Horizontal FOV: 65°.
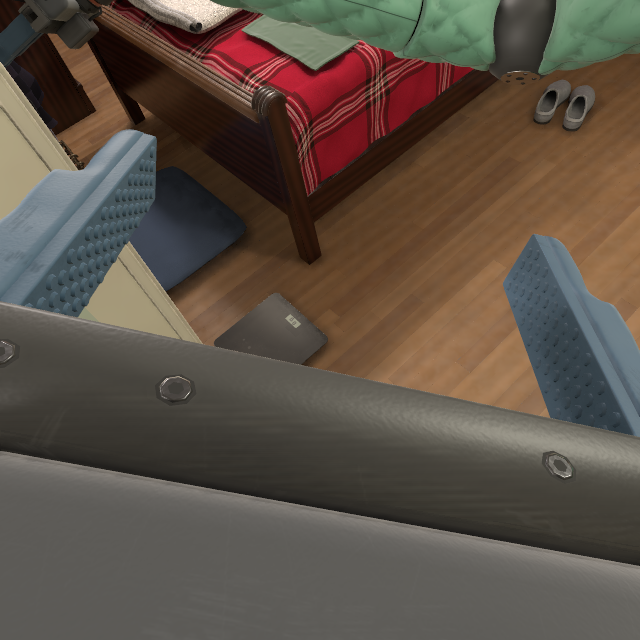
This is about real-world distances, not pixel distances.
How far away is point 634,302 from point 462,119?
1.096m

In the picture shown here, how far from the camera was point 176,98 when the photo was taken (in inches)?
74.05

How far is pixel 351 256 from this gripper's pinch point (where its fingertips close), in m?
1.766

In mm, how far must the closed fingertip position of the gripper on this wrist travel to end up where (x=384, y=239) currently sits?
1807

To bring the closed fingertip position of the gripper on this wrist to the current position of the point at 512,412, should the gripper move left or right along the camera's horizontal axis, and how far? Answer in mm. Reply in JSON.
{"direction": "right", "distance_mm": 20}

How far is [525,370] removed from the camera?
155.0cm

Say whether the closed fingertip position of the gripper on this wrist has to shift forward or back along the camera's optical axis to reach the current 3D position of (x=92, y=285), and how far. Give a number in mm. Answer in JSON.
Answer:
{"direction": "back", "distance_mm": 39}

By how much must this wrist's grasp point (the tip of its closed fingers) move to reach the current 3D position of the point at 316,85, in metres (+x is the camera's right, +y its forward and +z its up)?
(-0.018, 1.333, 0.664)

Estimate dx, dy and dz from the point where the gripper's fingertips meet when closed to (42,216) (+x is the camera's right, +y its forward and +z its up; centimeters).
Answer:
(-6.2, -5.1, -1.1)

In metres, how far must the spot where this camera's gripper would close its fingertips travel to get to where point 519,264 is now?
0.055

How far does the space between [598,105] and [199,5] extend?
1.661 meters

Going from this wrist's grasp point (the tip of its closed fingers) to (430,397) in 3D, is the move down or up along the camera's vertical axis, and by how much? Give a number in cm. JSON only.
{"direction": "down", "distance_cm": 4.2}

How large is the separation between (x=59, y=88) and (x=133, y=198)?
9.683ft

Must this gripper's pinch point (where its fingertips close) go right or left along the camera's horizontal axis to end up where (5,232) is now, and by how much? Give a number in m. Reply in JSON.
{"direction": "left", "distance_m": 0.065}

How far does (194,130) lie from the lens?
77.26 inches

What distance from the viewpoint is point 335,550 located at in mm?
50

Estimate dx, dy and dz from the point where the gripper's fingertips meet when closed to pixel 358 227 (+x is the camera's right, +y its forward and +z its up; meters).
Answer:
(0.145, 1.823, 0.334)

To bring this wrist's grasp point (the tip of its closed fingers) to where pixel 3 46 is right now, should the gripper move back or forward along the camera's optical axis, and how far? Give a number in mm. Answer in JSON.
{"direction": "forward", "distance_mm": 419}

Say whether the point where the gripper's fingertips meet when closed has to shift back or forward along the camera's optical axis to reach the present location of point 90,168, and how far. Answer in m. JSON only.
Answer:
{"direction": "back", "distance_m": 0.033}

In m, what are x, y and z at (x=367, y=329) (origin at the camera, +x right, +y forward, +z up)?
(0.163, 1.717, -0.033)
